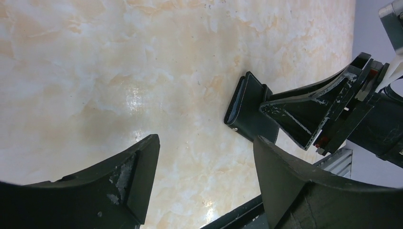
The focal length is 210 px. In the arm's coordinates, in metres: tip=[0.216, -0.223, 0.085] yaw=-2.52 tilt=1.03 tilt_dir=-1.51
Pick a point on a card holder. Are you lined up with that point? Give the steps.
Card holder: pixel (247, 107)
Where the gripper would land, going straight down: (156, 130)
Error right in the picture ~ 0.123 m
Error up in the picture ~ 0.023 m
Picture right, in the arm's axes = (cos(yaw), sin(yaw)) = (cos(-2.52), sin(-2.52)) = (-0.813, -0.582)
Picture up, in the arm's axes = (-sin(yaw), cos(yaw)) = (0.582, -0.813)
Move = error right * picture right + error up * picture up = 0.123 * (-0.813, -0.582) + 0.023 * (0.582, -0.813) = (-0.087, -0.090) m
Goal = tip + move = (0.216, -0.223) + (-0.087, -0.090) = (0.129, -0.313) m
Distance to move = sqrt((-0.087)**2 + (-0.090)**2) = 0.125 m
Lined up (within 0.02 m)? 0.125 >= 0.02, so no
